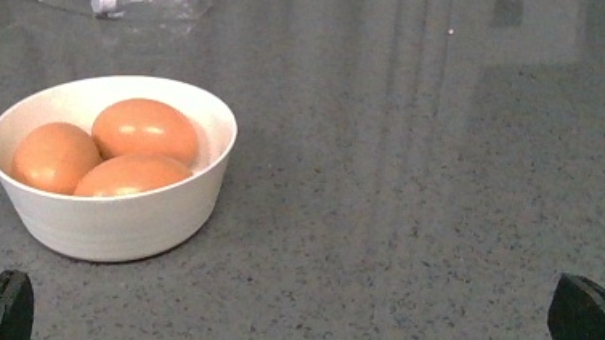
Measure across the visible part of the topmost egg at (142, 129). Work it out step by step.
True size ~ 5.5 cm
Opposite edges: (94, 125), (197, 135)
Size in the image = sqrt((197 - 94)**2 + (135 - 125)**2) = 103 px
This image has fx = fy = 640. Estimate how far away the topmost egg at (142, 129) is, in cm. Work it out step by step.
Distance = focal length * true size / size in the image = 640 * 5.5 / 103 = 34.2 cm
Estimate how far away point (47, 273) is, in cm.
28.9
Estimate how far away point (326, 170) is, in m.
0.366
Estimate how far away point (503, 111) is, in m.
0.432
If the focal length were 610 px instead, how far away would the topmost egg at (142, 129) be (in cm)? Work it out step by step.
Distance = focal length * true size / size in the image = 610 * 5.5 / 103 = 32.6 cm
